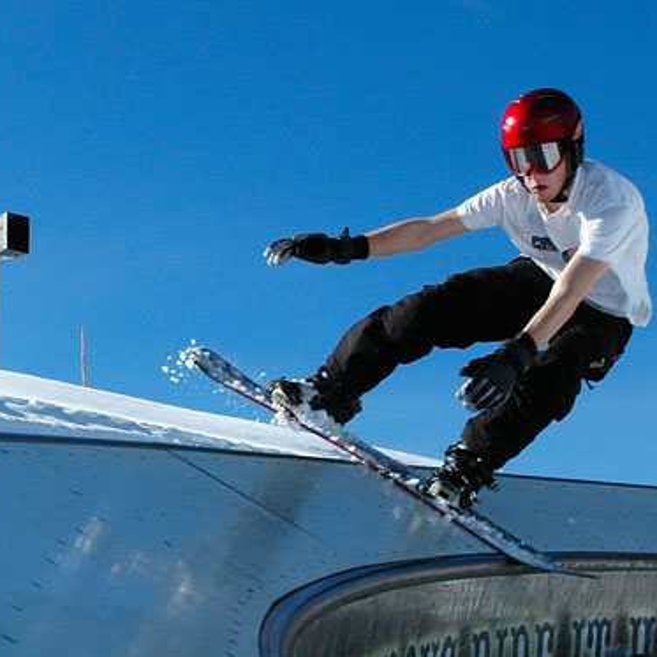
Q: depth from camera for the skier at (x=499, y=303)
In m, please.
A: Depth: 4.98 meters.
